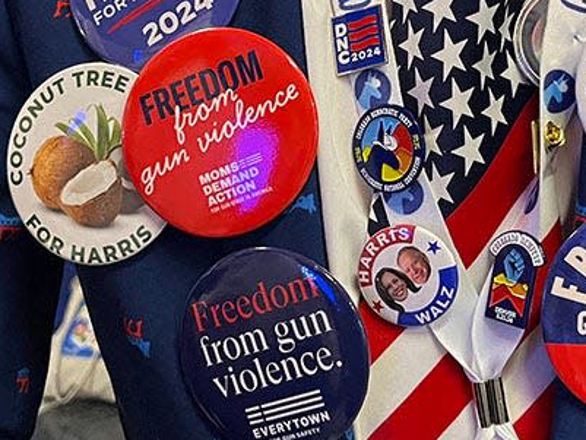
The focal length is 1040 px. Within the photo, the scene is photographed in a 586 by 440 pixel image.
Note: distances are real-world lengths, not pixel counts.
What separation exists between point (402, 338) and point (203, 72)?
20cm

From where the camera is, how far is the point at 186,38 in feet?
2.10

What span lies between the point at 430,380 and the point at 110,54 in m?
0.28

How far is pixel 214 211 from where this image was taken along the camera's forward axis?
635mm

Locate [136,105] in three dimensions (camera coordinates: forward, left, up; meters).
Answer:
(0.64, 0.09, 0.07)

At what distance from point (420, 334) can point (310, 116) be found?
0.49 ft

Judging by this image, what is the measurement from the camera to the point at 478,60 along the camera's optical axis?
623 millimetres

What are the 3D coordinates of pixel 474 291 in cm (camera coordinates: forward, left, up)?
(64, -11, -4)

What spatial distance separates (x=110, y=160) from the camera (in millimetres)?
657

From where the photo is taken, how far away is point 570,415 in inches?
23.7

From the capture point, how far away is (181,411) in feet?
2.17

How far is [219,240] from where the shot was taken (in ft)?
2.13

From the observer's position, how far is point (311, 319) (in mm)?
621

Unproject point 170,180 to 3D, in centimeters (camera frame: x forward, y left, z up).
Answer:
(64, 7, 2)

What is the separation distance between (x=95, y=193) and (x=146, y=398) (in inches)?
5.2

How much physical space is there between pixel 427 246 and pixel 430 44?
0.12 m

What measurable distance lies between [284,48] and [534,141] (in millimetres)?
164

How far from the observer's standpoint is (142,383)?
679 mm
